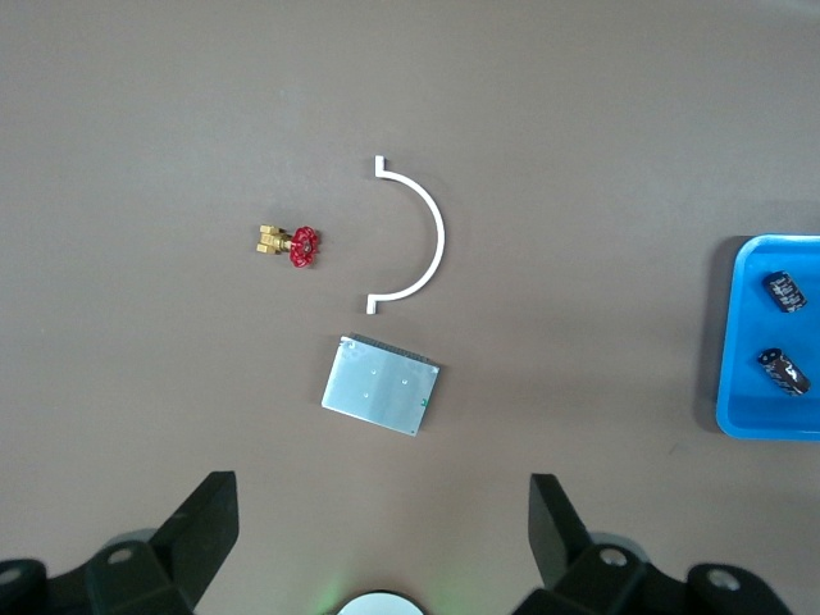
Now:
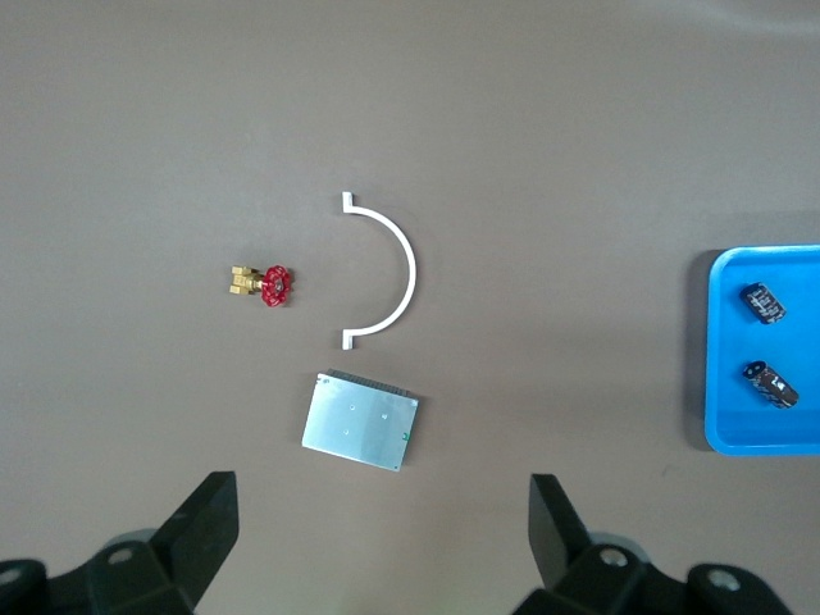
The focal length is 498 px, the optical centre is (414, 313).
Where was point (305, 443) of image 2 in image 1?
[325, 404]
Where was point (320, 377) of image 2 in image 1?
[343, 340]
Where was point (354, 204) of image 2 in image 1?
[386, 169]
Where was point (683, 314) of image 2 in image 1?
[705, 298]
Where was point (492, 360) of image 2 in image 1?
[513, 333]
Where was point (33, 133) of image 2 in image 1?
[63, 77]
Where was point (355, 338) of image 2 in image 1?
[379, 304]
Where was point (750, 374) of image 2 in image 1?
[764, 361]
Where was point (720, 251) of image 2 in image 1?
[747, 238]
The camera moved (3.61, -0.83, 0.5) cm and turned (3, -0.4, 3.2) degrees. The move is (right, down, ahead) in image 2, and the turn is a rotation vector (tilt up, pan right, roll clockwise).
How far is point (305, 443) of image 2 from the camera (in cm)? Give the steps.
In image 1: (325, 404)
Lens distortion: small
Without the rotation = (325, 404) rotated by (-3, 0.4, -3.2) degrees = (334, 436)
Shift in x = 334 - 305 = 29 px
Pixels from centre = 334 - 414 = -80 px
Depth = (focal length · move right - pixels from centre · move ahead) / shift = (498 · 3.61 - (-80) · 0.5) / 29 = (1797.78 - (-40)) / 29 = 1837.78 / 29 = 63.4 cm
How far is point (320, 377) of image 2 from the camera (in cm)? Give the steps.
In image 1: (343, 340)
Lens distortion: small
Without the rotation = (343, 340) rotated by (-3, 0.4, -3.2) degrees = (349, 370)
Shift in x = 349 - 320 = 29 px
Pixels from centre = 349 - 414 = -65 px
Depth = (focal length · move right - pixels from centre · move ahead) / shift = (498 · 3.61 - (-65) · 0.5) / 29 = (1797.78 - (-32.5)) / 29 = 1830.28 / 29 = 63.1 cm
